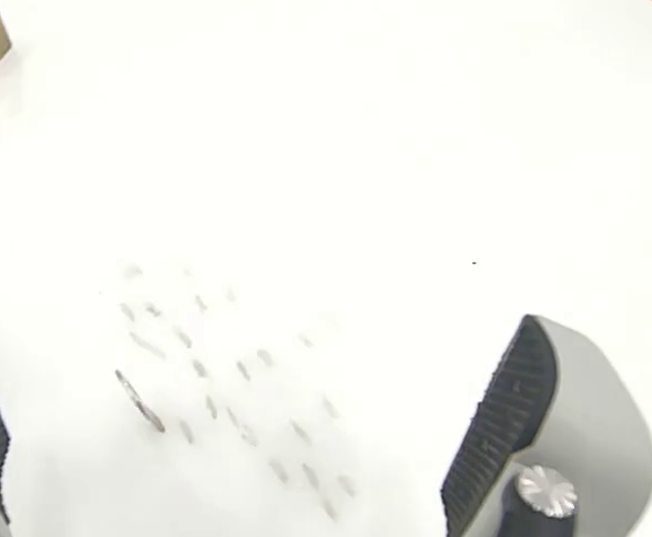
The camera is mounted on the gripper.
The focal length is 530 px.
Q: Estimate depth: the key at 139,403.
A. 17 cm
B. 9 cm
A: A
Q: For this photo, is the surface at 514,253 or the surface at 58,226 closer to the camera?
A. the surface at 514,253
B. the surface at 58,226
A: B
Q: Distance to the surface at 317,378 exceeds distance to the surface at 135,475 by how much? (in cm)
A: 3 cm
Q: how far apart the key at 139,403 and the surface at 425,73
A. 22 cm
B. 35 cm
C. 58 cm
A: A
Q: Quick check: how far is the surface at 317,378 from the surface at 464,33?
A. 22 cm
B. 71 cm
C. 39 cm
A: A
